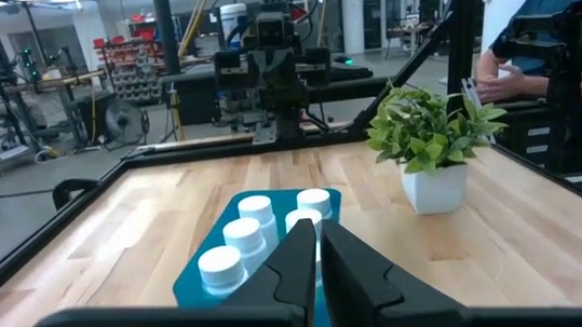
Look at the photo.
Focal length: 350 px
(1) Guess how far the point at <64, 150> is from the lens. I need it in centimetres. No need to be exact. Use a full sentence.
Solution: The z-distance from the camera to the point at <64, 150> is 354 cm.
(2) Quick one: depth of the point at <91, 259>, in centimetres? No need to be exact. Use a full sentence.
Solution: Seen from the camera, the point at <91, 259> lies at a depth of 45 cm.
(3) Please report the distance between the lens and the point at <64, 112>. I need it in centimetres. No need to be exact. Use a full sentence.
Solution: The range from the camera to the point at <64, 112> is 374 cm.
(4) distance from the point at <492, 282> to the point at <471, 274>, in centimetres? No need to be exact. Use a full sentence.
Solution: The direct distance between the point at <492, 282> and the point at <471, 274> works out to 2 cm.
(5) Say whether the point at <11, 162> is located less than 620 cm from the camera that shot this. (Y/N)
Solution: Y
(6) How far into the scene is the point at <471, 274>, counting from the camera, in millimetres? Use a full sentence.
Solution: The point at <471, 274> has a depth from the camera of 338 mm.
